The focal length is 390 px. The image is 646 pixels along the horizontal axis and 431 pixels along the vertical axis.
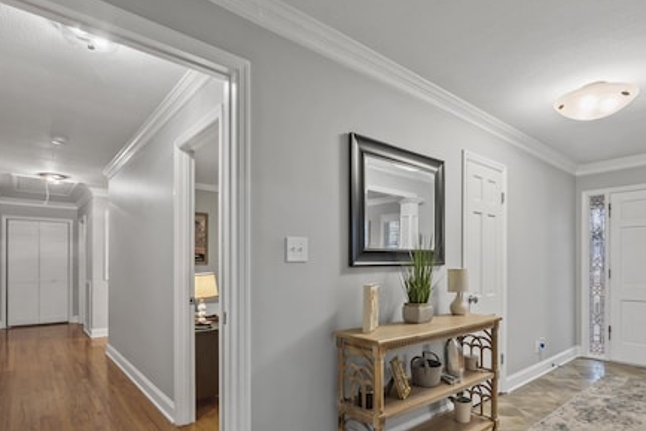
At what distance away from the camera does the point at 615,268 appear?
4.20 m

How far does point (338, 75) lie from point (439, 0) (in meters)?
0.62

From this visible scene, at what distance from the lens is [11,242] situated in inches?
278

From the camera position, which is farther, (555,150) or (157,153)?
(555,150)

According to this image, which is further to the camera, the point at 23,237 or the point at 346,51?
the point at 23,237

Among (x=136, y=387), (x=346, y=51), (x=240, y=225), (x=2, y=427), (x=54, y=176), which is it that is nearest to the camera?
(x=240, y=225)

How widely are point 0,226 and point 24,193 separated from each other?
82 cm

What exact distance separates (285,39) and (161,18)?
582 millimetres

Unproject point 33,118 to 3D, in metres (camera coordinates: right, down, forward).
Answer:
(-2.30, -0.76, 3.36)

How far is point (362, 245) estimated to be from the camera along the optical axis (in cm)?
218

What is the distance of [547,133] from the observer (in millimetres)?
3538

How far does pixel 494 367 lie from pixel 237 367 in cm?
169

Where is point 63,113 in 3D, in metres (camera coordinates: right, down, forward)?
(-1.99, -0.76, 3.23)

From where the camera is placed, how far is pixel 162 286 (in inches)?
120

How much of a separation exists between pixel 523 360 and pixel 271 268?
287cm

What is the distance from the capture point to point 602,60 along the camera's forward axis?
2269 mm

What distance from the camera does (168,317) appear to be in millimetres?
2901

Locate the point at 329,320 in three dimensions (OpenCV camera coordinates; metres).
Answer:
(0.04, 0.57, 2.03)

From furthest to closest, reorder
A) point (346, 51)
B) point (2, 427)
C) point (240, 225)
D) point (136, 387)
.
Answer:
1. point (136, 387)
2. point (2, 427)
3. point (346, 51)
4. point (240, 225)

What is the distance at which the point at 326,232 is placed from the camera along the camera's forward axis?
6.75ft

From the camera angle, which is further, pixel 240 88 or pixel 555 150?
pixel 555 150

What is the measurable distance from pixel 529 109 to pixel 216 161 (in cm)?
300

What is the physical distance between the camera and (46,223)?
746 centimetres
